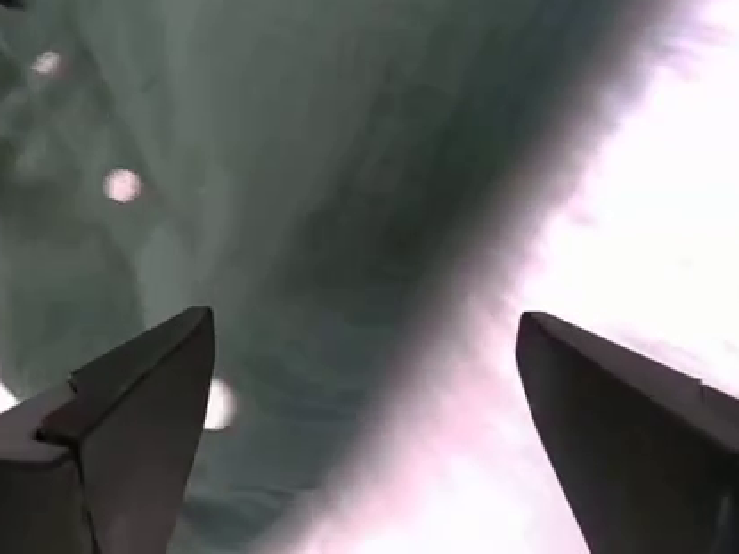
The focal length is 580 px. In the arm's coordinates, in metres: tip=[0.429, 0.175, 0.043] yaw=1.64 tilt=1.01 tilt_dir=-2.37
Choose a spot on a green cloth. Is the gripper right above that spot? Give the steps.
Green cloth: pixel (314, 56)
Where the gripper would land: (473, 354)
Offset right in the image ≈ -0.034 m
Offset up in the image ≈ 0.092 m
Image right, in the arm's axes = (cos(yaw), sin(yaw)) = (cos(1.64), sin(1.64)) = (-0.069, 0.998)
Image up, in the arm's axes = (-sin(yaw), cos(yaw)) = (-0.998, -0.069)
Move = offset right × image right + offset up × image up = -0.034 × (-0.069, 0.998) + 0.092 × (-0.998, -0.069) = (-0.089, -0.040) m
Goal = tip + move = (0.429, 0.175) + (-0.089, -0.040) = (0.340, 0.135) m
Distance to move = √((-0.089)² + (-0.040)²) = 0.098 m
Lined up (within 0.02 m)? 0.098 ≥ 0.02, so no
